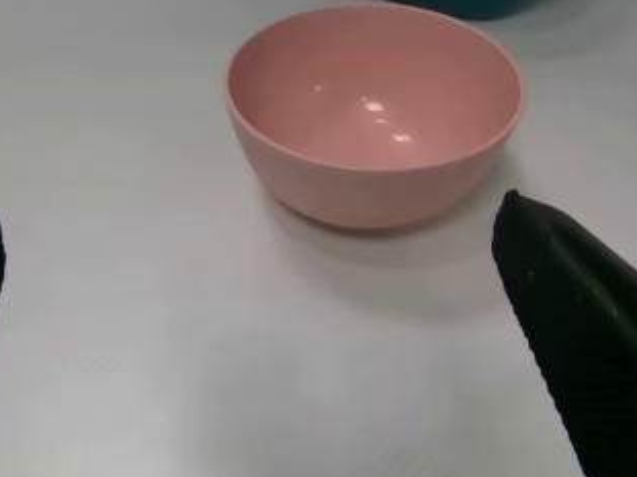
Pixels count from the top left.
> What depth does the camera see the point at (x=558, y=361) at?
approx. 108 mm
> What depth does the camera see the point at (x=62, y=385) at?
approx. 294 mm
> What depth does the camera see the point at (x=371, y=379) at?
approx. 311 mm
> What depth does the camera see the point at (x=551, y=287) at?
approx. 110 mm
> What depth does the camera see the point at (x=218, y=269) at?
approx. 350 mm
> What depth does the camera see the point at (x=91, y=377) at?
approx. 298 mm
